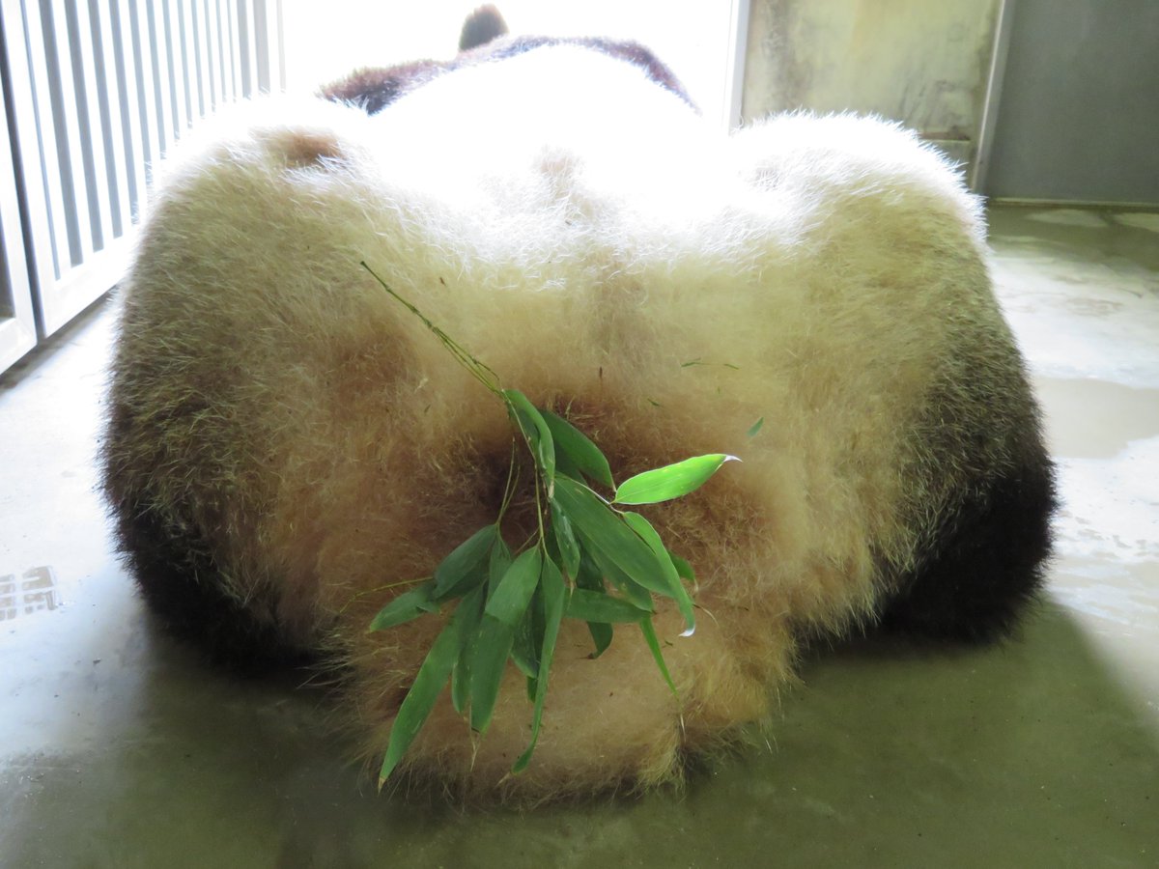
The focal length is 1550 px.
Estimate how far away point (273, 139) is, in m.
1.28
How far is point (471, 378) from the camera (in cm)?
118.8
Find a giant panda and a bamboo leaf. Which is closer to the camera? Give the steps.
Giant panda: at (603, 336), depth ≈ 121.7 cm
Bamboo leaf: at (549, 649), depth ≈ 102.7 cm
Depths: 102.7 < 121.7
Answer: bamboo leaf
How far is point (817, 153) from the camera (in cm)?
135.6
